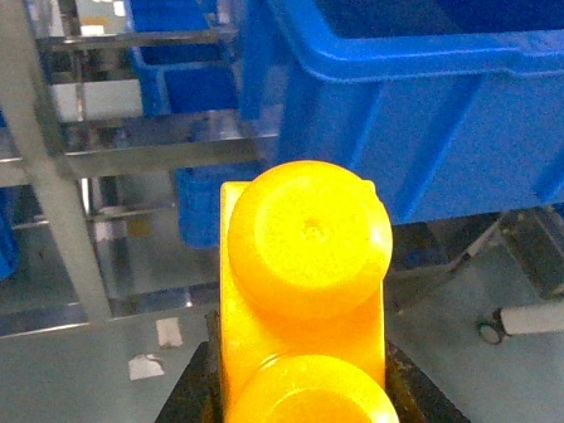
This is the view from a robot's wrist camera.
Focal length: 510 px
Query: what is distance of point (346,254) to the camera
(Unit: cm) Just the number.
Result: 7.6
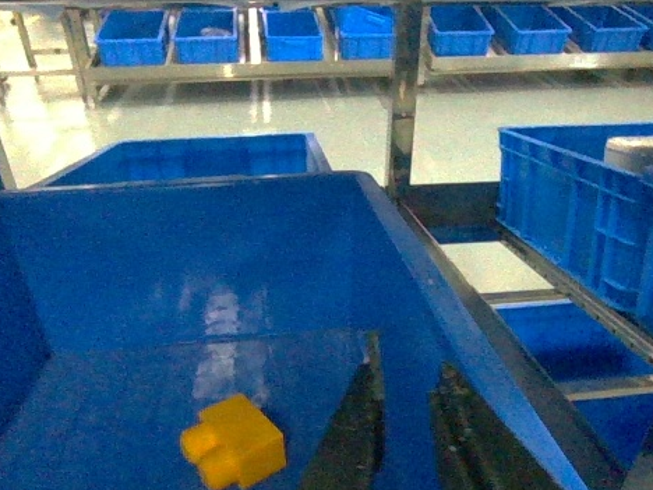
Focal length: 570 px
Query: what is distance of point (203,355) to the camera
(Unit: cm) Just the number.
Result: 54.3
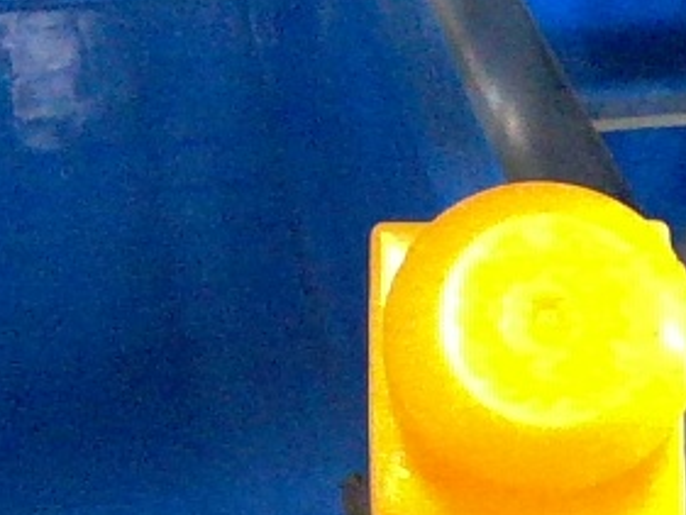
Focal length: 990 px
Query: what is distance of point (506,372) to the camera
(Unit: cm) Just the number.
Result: 7.4
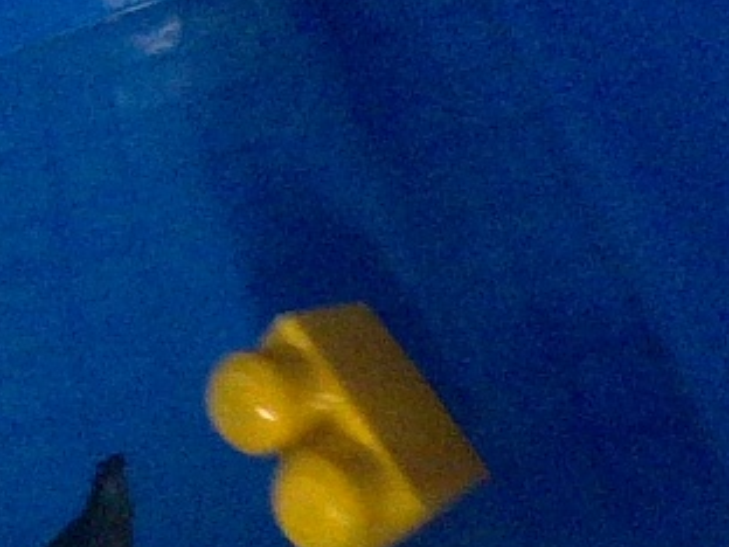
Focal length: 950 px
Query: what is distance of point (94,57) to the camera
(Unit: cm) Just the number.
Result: 37.9
